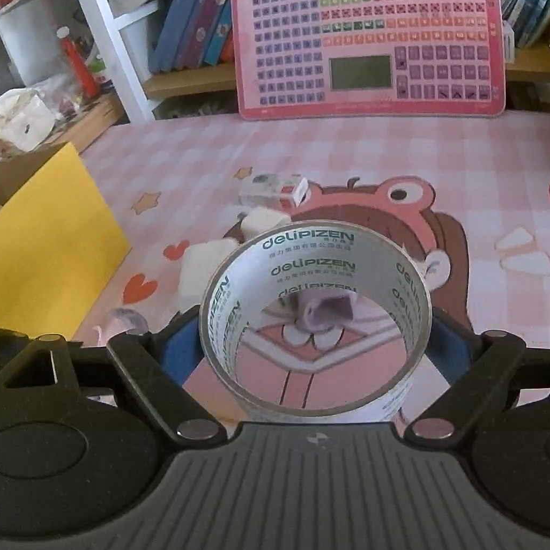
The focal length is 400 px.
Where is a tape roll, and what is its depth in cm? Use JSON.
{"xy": [294, 258], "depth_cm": 15.7}
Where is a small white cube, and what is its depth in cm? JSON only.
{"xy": [201, 258], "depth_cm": 28.0}
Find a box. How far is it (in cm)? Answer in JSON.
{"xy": [31, 275], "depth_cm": 24.3}
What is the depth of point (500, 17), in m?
0.35
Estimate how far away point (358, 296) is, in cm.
26.2
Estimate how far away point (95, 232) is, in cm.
30.8
